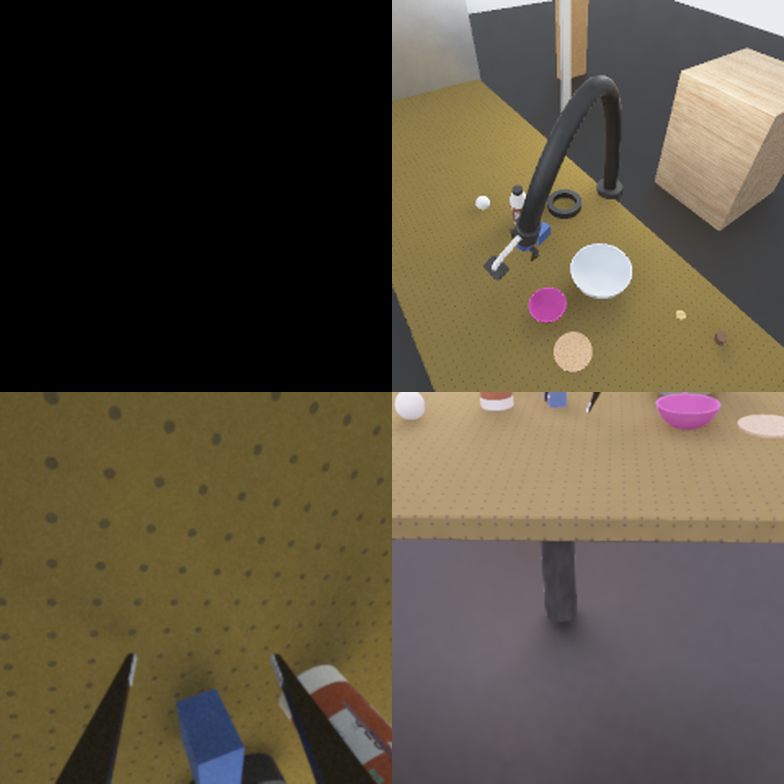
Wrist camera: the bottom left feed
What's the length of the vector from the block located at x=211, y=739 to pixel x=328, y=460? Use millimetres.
149 mm
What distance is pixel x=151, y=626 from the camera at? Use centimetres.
13.4 cm
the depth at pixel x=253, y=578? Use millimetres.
141 mm
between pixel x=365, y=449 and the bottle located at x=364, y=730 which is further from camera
the bottle located at x=364, y=730
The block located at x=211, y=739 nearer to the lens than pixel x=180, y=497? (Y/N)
N
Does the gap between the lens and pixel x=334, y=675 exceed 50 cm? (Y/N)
N
